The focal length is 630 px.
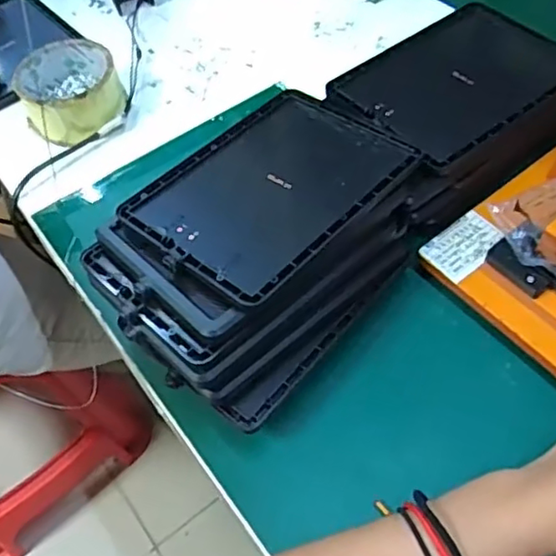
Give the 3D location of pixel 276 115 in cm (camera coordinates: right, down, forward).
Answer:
(-0.1, -11.2, 43.3)

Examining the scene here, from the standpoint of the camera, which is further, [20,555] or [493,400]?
[20,555]

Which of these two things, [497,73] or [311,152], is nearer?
[311,152]

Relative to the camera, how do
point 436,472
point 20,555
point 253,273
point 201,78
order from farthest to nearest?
point 20,555 → point 201,78 → point 436,472 → point 253,273

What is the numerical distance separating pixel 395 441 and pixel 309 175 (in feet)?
0.59

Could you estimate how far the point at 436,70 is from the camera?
1.527 ft

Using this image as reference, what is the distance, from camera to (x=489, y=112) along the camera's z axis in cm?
43.2

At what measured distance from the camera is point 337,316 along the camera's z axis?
0.39 meters

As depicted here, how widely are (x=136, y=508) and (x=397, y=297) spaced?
0.85 meters

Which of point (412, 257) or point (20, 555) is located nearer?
point (412, 257)

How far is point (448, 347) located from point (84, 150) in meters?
0.33

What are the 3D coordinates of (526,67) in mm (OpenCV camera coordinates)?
(181, -153, 455)

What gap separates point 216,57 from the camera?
0.60 m

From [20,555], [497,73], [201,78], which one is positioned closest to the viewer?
[497,73]

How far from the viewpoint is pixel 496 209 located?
1.291 ft

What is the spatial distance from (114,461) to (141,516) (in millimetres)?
114

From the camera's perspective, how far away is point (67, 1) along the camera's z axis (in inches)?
26.26

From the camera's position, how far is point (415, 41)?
1.593 feet

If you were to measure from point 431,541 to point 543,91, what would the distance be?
0.31 meters

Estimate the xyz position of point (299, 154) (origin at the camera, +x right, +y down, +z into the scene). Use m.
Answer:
(0.014, -0.080, 0.407)

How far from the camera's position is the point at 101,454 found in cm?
113.3

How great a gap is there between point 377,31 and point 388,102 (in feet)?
0.59

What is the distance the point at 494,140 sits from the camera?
422 millimetres
